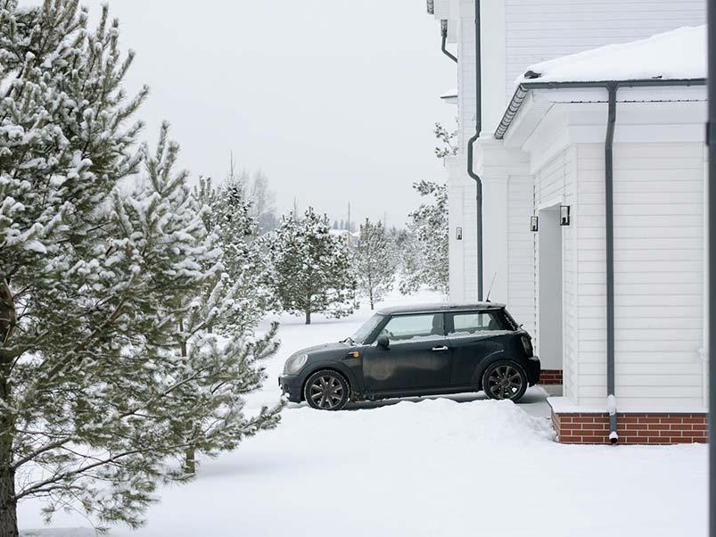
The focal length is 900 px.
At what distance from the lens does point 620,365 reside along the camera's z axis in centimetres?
980

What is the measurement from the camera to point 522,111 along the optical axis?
10.5m

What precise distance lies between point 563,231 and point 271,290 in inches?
1171

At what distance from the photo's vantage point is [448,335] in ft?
42.8

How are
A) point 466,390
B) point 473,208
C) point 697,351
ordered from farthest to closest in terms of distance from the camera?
point 473,208
point 466,390
point 697,351

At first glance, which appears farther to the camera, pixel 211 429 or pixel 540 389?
pixel 540 389

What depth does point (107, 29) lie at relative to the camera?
663 cm

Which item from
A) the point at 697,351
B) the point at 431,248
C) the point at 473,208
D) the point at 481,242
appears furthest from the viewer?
the point at 431,248

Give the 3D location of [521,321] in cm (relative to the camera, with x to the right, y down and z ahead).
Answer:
(281, 91, 1552)

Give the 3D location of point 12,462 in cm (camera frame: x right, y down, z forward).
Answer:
(-250, 140, 656)

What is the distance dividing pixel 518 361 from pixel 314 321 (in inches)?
1126

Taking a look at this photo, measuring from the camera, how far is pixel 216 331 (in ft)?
85.8

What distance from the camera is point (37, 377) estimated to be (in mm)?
5824

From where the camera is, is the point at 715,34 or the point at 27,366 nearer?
the point at 715,34

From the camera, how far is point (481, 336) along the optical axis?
12999mm

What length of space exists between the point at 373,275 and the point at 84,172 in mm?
46730

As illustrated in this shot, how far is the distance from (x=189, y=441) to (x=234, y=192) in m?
33.0

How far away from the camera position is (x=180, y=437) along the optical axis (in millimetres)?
6418

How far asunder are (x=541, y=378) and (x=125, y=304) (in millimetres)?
9615

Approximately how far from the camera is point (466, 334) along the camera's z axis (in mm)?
13040

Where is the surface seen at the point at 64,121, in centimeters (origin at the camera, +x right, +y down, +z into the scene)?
(-207, -103, 639)

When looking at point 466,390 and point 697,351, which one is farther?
point 466,390

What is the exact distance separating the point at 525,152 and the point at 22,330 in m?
9.84
